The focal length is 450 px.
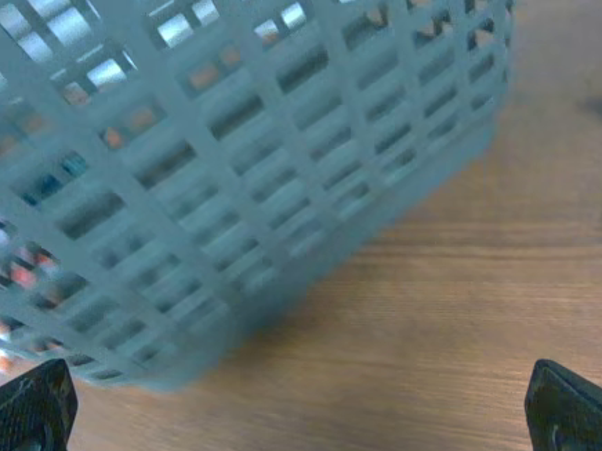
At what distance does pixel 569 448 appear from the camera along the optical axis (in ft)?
0.268

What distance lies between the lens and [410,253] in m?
0.292

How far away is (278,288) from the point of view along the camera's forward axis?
0.285 metres

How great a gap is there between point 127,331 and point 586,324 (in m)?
0.234

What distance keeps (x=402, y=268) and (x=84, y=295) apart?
18.3cm

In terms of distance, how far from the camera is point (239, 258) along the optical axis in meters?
0.248

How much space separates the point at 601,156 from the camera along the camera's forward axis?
0.283 meters

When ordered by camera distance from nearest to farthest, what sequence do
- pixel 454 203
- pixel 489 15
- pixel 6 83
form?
pixel 6 83 < pixel 489 15 < pixel 454 203

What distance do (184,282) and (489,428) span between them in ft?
0.542

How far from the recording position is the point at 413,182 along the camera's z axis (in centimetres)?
30.0

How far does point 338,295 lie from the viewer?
292mm

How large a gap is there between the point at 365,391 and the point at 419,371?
0.031 meters

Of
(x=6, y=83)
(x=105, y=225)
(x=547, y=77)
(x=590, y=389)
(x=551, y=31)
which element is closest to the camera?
(x=590, y=389)

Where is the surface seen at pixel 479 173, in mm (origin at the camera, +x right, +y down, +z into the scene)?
(126, -37, 314)

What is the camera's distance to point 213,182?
20.6 centimetres

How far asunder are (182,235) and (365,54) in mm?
121

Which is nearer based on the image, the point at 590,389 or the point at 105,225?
the point at 590,389

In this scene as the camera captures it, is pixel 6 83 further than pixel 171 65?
No

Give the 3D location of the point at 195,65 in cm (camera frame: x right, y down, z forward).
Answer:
(-4.0, -6.1, 16.9)

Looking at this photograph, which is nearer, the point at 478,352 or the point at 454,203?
the point at 478,352

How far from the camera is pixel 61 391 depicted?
0.298ft

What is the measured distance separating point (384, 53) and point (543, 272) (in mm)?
149

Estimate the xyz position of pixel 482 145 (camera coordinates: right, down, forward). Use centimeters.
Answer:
(13.0, -5.8, 32.0)
